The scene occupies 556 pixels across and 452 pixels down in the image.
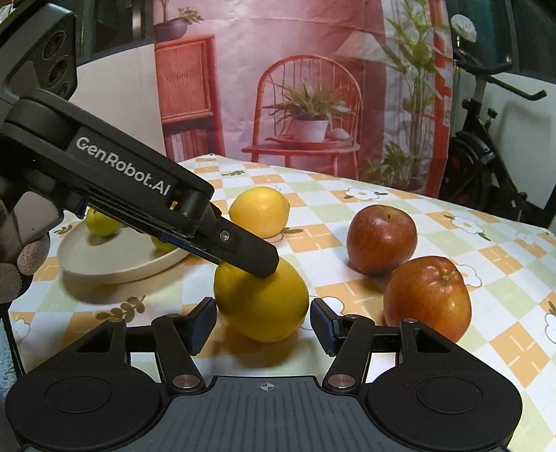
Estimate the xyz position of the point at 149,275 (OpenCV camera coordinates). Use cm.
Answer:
(-11.3, 4.3, 20.9)

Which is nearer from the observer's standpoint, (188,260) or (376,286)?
(376,286)

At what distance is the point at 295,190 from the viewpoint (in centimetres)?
42.1

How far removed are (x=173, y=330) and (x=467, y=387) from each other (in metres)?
0.09

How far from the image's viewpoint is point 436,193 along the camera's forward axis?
1.14m

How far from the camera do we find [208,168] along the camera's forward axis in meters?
0.56

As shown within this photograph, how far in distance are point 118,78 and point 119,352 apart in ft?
4.26

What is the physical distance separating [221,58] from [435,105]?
0.91m

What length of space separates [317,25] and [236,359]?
39.40 inches

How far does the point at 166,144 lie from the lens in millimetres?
828

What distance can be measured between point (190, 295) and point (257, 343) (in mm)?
75

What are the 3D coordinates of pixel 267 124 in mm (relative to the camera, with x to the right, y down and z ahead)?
(-34, -357, 879)

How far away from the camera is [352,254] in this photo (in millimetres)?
222

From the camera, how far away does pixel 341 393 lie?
0.172ft

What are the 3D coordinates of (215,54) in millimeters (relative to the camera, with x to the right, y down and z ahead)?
(-197, -574, 723)

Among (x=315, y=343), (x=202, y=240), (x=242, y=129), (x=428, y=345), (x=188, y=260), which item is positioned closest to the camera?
(x=428, y=345)

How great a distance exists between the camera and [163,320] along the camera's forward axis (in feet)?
0.28

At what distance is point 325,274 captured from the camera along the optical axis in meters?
0.23

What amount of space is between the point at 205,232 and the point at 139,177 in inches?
1.53

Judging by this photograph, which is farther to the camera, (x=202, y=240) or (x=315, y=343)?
(x=315, y=343)

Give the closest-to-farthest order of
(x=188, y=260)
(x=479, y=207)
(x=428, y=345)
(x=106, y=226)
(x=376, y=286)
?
1. (x=428, y=345)
2. (x=376, y=286)
3. (x=188, y=260)
4. (x=106, y=226)
5. (x=479, y=207)

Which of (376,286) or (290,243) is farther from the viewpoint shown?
(290,243)

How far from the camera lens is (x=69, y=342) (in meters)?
0.14
